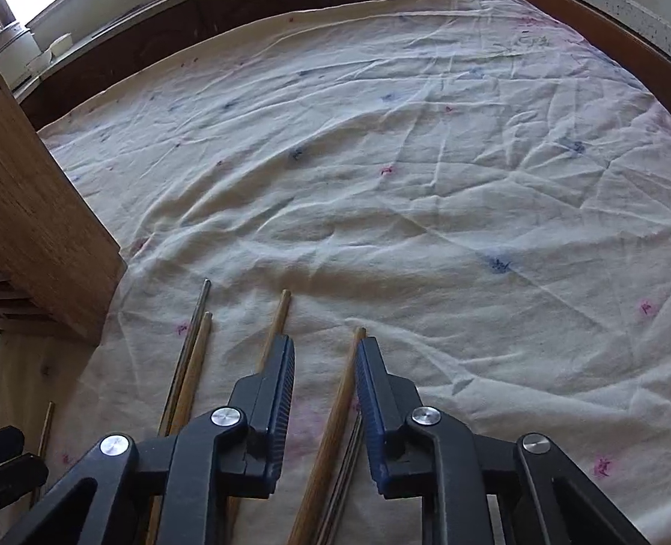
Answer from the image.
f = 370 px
Work out how far pixel 411,544 is from the camera's viewpoint. I need it in m. Round it. Tell me briefly. Roughly 0.10 m from the viewpoint.
Pick the farther one: pixel 453,422 or pixel 47,198. Answer in a sentence. Pixel 47,198 is farther.
Pixel 68,142 or pixel 231,21: which one is farther away from the camera? Answer in a sentence. Pixel 231,21, it's more distant.
